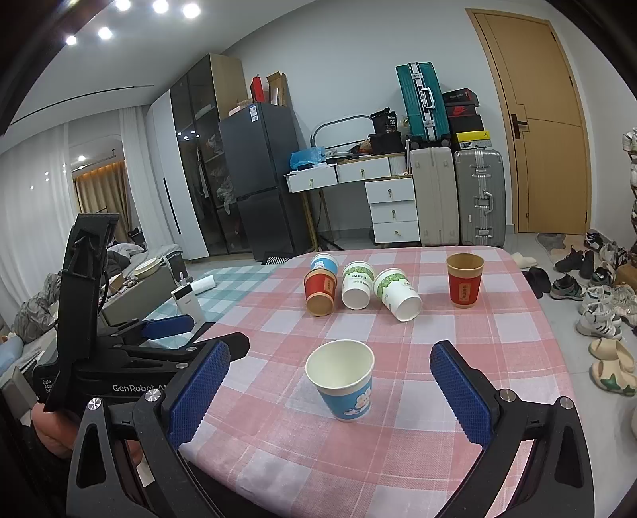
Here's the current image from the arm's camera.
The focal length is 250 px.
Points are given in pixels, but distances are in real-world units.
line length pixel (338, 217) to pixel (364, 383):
2356 mm
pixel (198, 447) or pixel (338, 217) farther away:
Pixel (338, 217)
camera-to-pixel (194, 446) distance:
247 mm
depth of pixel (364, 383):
231 mm
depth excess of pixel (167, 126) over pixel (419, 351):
1826 mm
